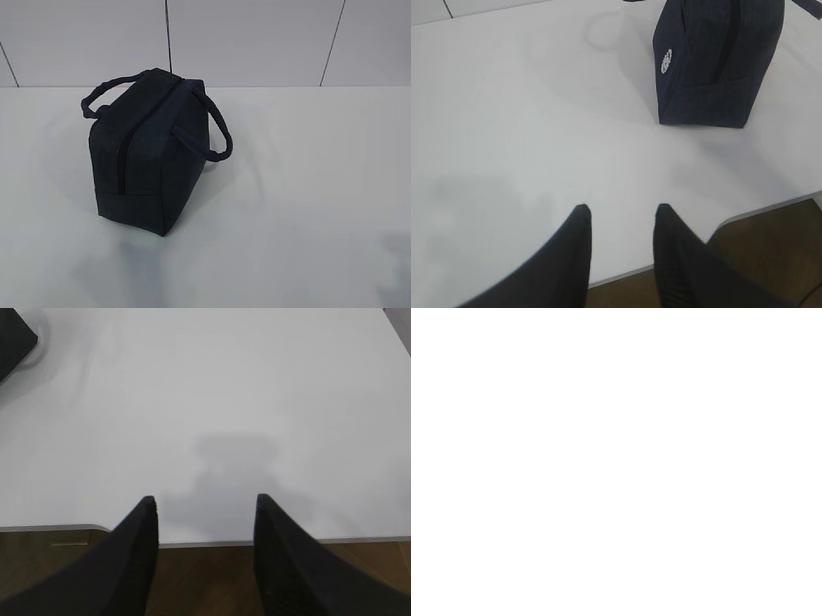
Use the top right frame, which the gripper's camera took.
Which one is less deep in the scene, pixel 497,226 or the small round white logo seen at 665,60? pixel 497,226
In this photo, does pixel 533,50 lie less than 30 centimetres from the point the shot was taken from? No
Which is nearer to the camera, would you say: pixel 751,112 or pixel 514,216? pixel 514,216
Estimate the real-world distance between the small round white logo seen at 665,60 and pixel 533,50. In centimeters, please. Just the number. 26.2
